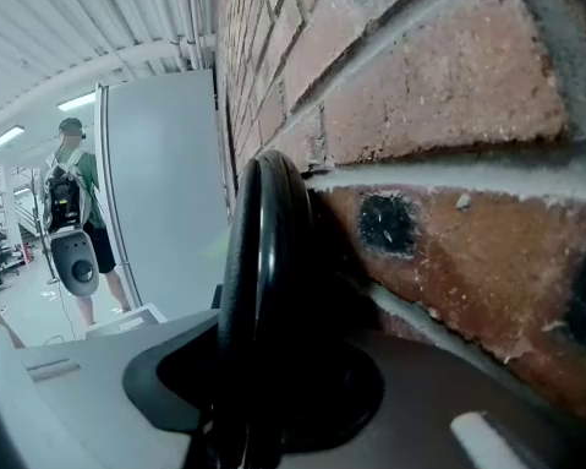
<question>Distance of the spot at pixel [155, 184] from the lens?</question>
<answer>The camera is 0.590 metres from the spot at pixel [155, 184].</answer>
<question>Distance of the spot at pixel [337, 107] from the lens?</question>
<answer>The camera is 0.087 metres from the spot at pixel [337, 107].</answer>
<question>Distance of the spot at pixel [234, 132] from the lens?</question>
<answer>The camera is 0.582 metres from the spot at pixel [234, 132].</answer>
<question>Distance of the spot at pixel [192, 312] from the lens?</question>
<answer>The camera is 0.769 metres from the spot at pixel [192, 312].</answer>
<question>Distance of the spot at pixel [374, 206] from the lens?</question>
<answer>The camera is 0.079 metres from the spot at pixel [374, 206].</answer>
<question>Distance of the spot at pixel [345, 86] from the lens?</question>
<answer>The camera is 0.076 metres from the spot at pixel [345, 86].</answer>
